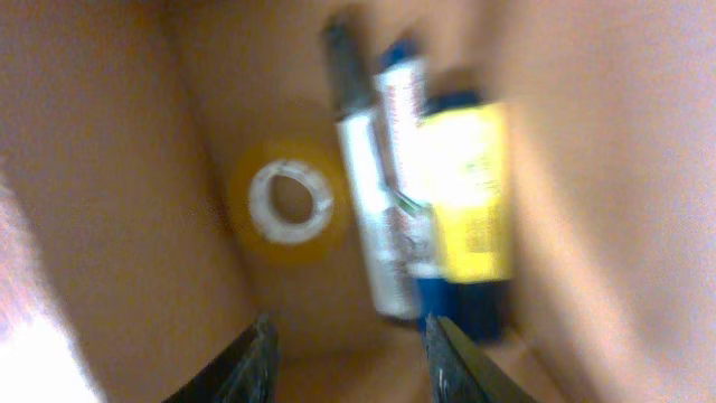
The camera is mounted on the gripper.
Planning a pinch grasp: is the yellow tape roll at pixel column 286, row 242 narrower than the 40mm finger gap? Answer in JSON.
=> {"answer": false}
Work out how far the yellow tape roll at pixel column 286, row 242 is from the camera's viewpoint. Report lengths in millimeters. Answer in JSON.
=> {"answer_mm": 170}
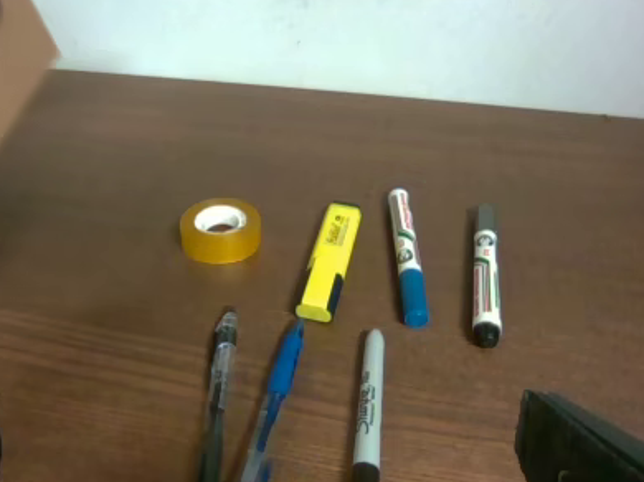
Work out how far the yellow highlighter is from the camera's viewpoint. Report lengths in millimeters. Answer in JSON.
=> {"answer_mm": 367}
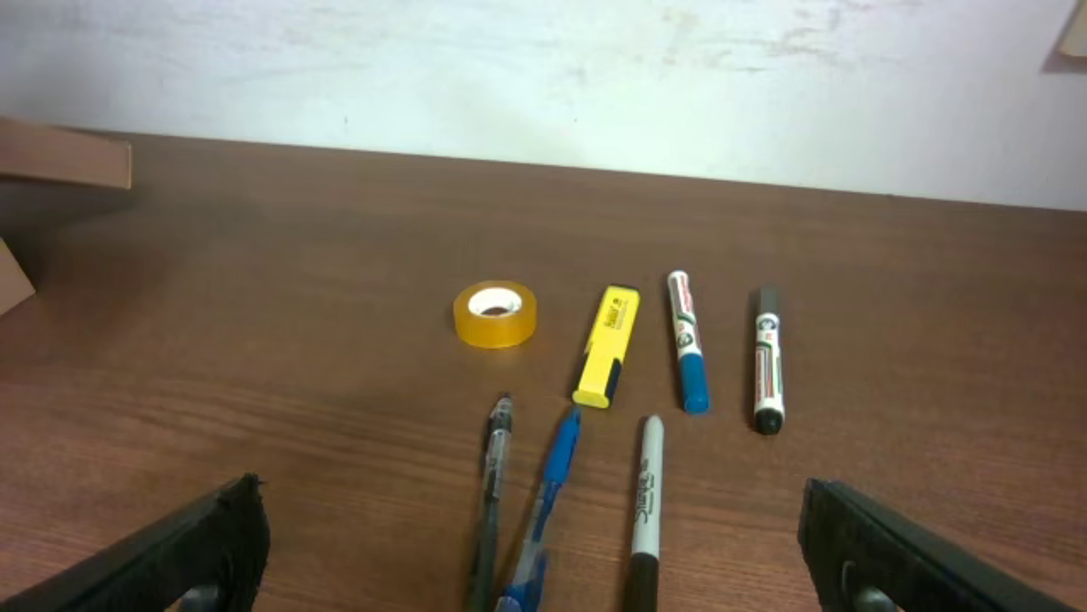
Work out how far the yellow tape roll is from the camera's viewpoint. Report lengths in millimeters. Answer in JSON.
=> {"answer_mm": 383}
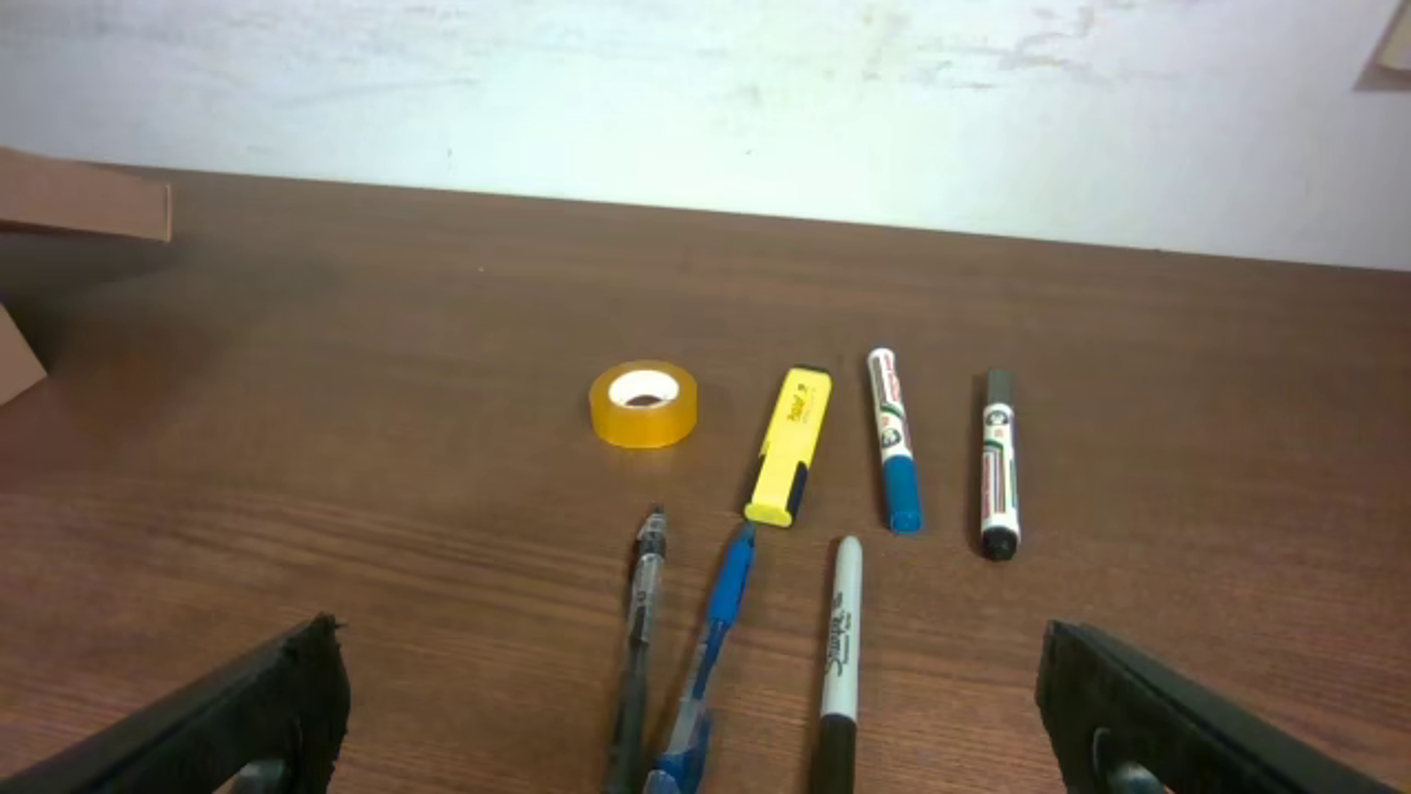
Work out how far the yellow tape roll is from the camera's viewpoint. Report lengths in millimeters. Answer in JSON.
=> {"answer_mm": 383}
